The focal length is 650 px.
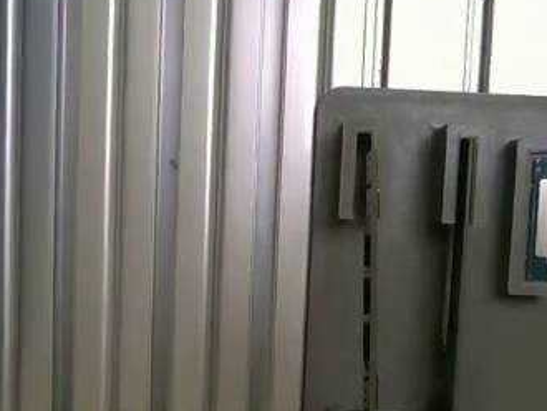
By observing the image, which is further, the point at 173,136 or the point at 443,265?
the point at 173,136

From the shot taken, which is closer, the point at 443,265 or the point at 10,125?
the point at 443,265

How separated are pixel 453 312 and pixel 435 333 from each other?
16 millimetres

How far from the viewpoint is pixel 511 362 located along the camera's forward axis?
0.244 m

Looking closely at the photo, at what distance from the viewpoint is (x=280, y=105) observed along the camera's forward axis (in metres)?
0.262

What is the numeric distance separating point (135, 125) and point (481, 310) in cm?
15.4

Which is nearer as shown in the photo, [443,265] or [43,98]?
[443,265]

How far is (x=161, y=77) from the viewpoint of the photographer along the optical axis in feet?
0.876

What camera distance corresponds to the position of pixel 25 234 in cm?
26.7

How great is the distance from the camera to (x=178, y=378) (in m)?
0.262

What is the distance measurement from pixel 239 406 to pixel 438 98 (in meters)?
0.145

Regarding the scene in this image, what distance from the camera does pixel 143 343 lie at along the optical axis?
263 millimetres

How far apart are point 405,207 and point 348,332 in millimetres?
53

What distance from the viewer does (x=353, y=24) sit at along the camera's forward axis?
25.9 cm

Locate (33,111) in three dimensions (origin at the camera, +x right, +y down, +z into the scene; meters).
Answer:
(-0.095, -0.037, 0.267)

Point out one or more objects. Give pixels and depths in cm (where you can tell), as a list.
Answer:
- gray tray [529, 410]: 24.4 cm
- ram [368, 259]

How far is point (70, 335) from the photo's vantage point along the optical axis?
0.266 m

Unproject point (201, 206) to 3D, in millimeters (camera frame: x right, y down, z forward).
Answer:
(-28, 1, 263)
